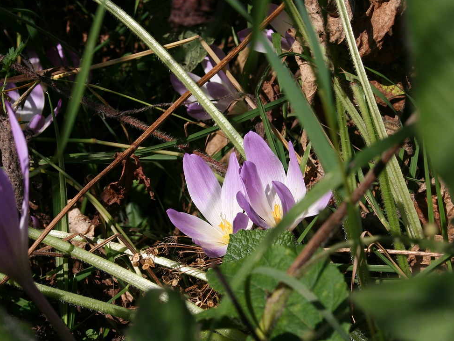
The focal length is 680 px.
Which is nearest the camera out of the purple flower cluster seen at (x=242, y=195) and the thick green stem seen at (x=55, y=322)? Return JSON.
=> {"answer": "thick green stem"}
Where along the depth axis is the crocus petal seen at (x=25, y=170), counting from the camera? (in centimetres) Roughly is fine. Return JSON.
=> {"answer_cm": 24}
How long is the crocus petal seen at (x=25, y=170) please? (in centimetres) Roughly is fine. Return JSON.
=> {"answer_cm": 5}
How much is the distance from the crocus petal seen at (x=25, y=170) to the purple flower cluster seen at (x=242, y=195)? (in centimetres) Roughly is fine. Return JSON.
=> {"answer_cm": 11}
